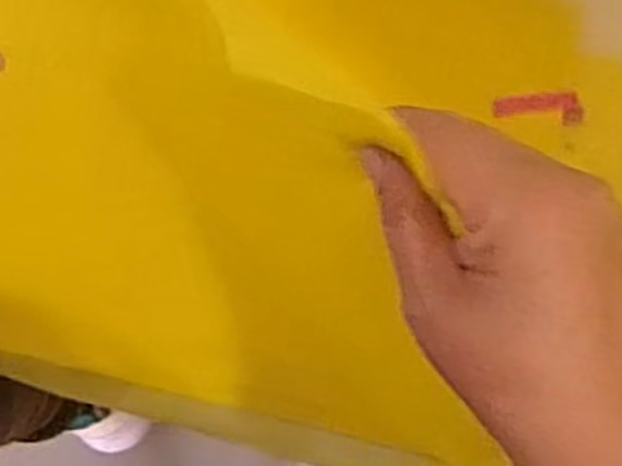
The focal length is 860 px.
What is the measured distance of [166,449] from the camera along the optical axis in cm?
86.0

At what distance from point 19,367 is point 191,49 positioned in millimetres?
200

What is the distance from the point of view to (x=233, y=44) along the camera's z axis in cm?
48.7

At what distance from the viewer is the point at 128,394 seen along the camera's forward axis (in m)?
0.48

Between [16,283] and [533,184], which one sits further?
[16,283]

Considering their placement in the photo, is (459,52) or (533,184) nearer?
(533,184)

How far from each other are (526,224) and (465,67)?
26.9 cm

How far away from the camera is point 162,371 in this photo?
18.73 inches

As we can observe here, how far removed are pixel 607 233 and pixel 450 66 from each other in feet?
0.85

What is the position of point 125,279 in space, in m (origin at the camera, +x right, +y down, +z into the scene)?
(-0.103, 0.025, 0.479)

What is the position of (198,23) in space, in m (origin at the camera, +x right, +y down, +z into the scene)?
(-0.064, -0.120, 0.484)

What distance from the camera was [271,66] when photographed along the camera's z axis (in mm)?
489

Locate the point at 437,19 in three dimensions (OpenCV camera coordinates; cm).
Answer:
(7.3, -12.5, 49.9)

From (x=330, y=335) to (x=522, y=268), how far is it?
231 mm

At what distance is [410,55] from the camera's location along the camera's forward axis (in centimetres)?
49.8

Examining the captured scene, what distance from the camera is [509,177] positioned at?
0.24 m

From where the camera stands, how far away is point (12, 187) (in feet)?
1.57

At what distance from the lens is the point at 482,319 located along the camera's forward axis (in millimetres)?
253

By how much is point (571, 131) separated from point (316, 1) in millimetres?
164

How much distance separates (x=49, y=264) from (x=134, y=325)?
5.8cm
